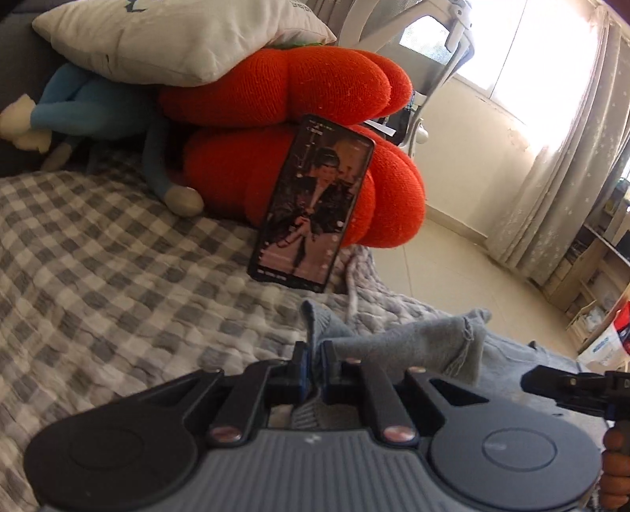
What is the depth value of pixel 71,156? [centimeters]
Roughly 29.9 centimeters
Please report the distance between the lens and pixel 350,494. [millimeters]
Roughly 38 millimeters
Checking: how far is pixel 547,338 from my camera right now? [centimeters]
Roughly 130.6 centimeters
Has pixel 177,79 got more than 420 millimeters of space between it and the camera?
No
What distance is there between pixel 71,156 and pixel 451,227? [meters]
Roughly 2.262 meters
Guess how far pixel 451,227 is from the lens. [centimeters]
Roughly 208.5 centimeters
